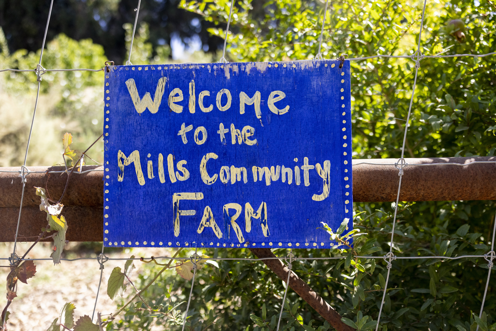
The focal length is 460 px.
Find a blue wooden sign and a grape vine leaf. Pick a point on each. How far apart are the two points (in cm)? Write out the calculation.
Blue wooden sign: at (226, 153), depth ≈ 74.8 cm
Grape vine leaf: at (58, 243), depth ≈ 74.1 cm
Difference across the image ≈ 31.1 cm
Depth difference = 74.8 − 74.1 = 0.7 cm
Total distance = √(difference across the image² + depth difference²) = √(31.1² + 0.7²) = 31.1 cm
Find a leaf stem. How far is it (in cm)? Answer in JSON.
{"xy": [144, 287], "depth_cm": 83.4}
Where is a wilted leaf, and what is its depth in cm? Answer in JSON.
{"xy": [115, 282], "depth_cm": 77.6}
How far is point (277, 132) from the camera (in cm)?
74.3
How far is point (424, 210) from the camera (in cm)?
101.8
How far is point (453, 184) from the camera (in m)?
0.727
